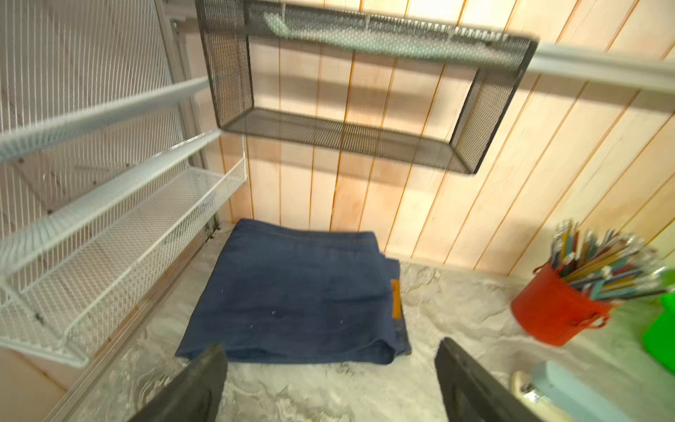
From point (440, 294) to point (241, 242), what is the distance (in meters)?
0.396

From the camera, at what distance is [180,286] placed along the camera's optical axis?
0.417 m

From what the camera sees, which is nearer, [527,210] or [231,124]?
[231,124]

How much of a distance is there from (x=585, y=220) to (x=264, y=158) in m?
0.629

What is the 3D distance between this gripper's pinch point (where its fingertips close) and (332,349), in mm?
266

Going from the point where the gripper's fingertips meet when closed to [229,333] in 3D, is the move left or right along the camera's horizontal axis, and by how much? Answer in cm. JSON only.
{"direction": "left", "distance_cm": 14.3}

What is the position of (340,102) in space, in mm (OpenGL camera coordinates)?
(15, 180, -402)

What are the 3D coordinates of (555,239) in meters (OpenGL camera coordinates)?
(0.366, -0.036, -0.385)

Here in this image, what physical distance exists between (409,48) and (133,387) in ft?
1.643

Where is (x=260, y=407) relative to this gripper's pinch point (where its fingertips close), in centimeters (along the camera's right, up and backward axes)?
(-9.0, -17.6, -20.4)

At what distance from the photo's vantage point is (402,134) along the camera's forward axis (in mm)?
391

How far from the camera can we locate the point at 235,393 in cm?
30.8

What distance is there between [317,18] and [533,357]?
0.551m

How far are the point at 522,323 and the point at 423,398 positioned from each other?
240mm

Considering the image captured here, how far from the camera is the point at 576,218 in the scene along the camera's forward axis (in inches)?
17.62

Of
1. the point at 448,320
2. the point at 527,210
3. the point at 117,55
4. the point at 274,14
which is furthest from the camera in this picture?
the point at 527,210

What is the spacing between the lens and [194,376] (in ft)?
0.245

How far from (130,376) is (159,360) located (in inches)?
1.32

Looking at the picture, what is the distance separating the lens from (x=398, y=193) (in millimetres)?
473

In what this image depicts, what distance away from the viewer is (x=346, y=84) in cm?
38.7

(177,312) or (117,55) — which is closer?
(117,55)

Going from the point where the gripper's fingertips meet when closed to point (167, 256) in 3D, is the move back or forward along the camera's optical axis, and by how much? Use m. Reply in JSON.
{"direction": "forward", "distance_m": 0.195}

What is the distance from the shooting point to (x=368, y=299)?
0.394m

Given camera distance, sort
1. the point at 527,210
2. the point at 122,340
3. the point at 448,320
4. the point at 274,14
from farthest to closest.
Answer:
the point at 527,210, the point at 448,320, the point at 122,340, the point at 274,14

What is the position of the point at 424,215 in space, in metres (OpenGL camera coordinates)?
(0.192, 0.000, -0.488)

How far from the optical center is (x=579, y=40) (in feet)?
1.037

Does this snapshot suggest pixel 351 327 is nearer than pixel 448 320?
Yes
